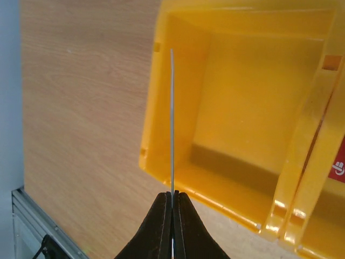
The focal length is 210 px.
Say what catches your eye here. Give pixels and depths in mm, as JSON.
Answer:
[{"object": "black card", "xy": [173, 118], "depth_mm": 185}]

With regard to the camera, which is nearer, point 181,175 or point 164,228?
point 164,228

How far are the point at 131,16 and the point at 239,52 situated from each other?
15.2cm

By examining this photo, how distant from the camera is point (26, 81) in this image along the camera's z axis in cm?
46.8

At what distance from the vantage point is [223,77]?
0.21 metres

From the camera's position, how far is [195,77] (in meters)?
0.21

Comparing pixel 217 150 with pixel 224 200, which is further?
pixel 217 150

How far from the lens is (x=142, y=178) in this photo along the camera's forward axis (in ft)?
0.99

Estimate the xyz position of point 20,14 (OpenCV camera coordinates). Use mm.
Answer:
(-316, -237, 439)

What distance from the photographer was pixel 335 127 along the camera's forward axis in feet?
0.34

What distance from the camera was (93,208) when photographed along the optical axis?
390 millimetres

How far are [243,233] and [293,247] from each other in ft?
0.35

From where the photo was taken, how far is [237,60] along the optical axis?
0.20m

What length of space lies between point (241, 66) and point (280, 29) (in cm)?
4.9

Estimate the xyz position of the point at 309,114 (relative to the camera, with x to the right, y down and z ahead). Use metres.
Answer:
(0.073, -0.007, 0.110)

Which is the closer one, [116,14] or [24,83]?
[116,14]

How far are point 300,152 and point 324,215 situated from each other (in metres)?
0.10

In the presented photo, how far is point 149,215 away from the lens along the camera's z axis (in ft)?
0.23
